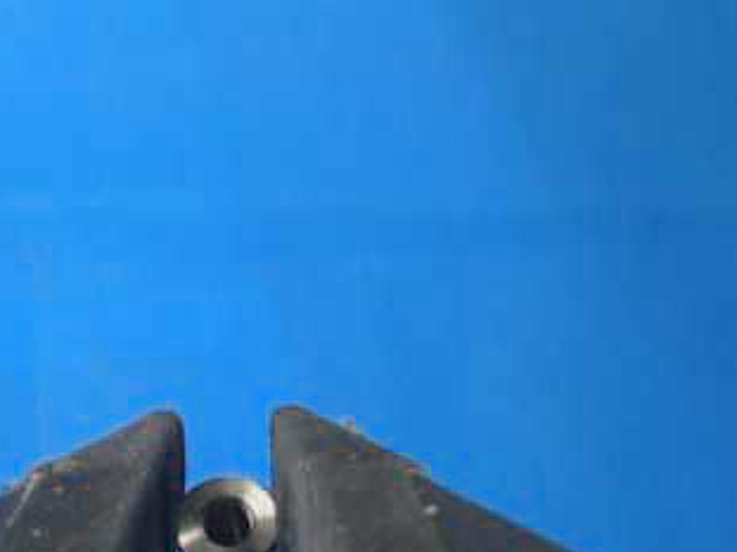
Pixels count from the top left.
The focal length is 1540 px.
**Question:** For this photo, is the point near <231, 522> or the point at <695, 150> closer to the camera?
**Answer:** the point near <231, 522>

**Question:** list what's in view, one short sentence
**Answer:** Two dark gripper fingers with a round metal part with a hole between them, against a blue background.

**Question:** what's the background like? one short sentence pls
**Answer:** It's a plain, mostly smooth blue surface that gets darker toward the right.

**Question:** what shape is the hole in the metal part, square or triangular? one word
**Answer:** Round.

